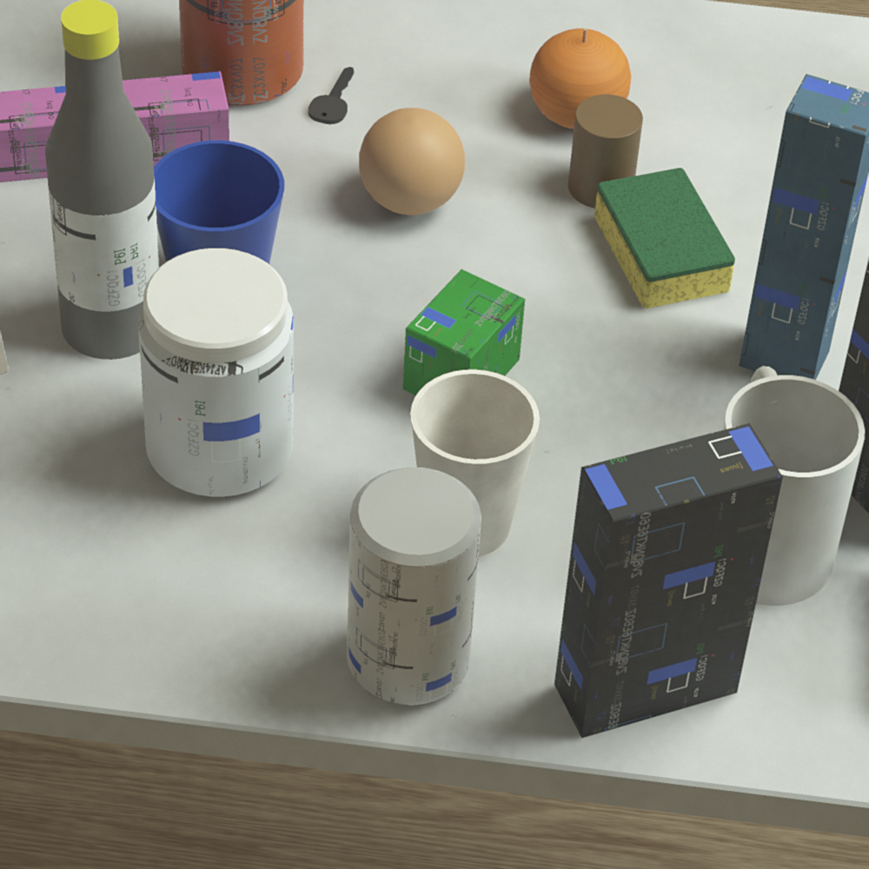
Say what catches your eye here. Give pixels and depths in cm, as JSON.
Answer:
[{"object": "box", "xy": [463, 332], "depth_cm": 146.7}, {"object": "bottle", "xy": [100, 191], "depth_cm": 141.7}]

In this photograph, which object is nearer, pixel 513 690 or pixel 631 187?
pixel 513 690

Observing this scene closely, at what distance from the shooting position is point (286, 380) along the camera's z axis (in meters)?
1.40

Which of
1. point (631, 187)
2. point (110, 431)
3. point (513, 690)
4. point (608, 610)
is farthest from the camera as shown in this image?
point (631, 187)

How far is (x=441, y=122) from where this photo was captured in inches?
62.13

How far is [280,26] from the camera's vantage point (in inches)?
64.35

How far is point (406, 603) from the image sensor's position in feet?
4.21

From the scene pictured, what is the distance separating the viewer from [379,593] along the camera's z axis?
1.28 m

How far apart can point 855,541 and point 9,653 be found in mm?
474

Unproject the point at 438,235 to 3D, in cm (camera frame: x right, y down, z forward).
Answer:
(0.2, -12.5, 160.0)

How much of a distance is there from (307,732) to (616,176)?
1.488 ft

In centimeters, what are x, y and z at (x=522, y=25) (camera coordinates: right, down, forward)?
(6.0, -28.0, 174.7)

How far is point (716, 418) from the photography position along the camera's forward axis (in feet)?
4.93

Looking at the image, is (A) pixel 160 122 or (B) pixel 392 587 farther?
(A) pixel 160 122

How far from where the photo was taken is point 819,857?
233.9 cm

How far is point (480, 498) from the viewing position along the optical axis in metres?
1.38

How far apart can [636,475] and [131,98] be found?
1.736 ft

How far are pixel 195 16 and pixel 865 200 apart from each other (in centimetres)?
44.6
